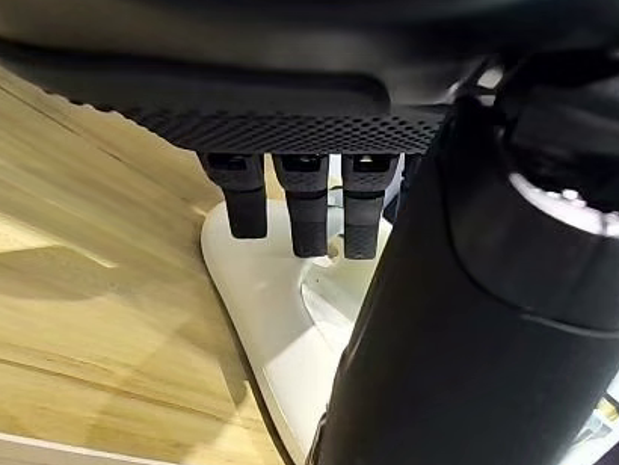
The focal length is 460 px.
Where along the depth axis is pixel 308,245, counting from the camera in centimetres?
17.8
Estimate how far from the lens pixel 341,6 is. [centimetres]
4.6
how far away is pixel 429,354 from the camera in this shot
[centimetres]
6.1
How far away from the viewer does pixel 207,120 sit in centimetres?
7.8
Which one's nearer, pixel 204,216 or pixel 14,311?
pixel 14,311
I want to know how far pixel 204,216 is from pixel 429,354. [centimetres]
21.1
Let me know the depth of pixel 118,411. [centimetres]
12.4
